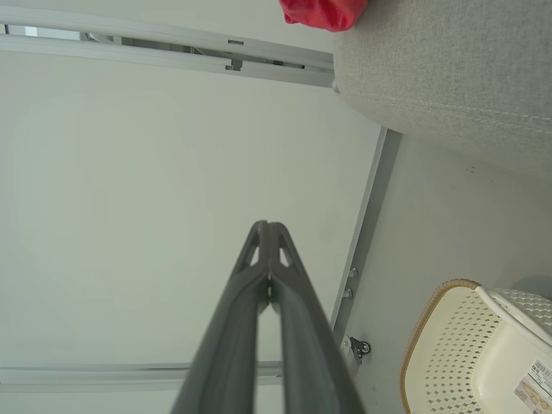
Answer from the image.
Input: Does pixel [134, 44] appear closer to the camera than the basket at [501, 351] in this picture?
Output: no
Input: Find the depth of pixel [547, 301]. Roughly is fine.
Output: approximately 39 cm
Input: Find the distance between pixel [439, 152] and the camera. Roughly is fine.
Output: approximately 66 cm
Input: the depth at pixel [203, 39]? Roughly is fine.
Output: approximately 62 cm
